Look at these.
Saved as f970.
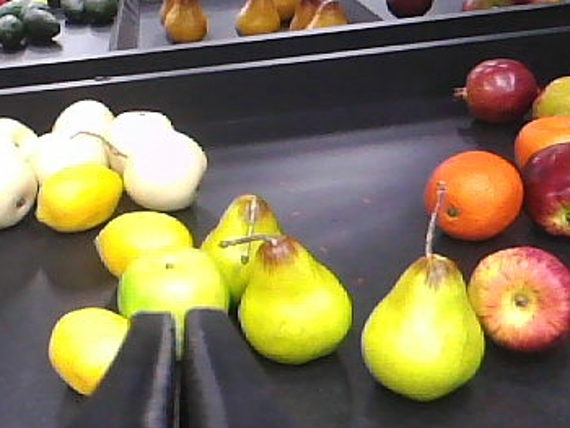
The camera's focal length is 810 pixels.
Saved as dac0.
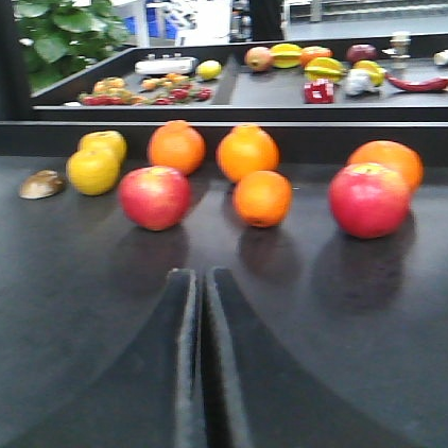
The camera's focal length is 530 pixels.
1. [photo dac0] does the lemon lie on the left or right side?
left
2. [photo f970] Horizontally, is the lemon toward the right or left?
left
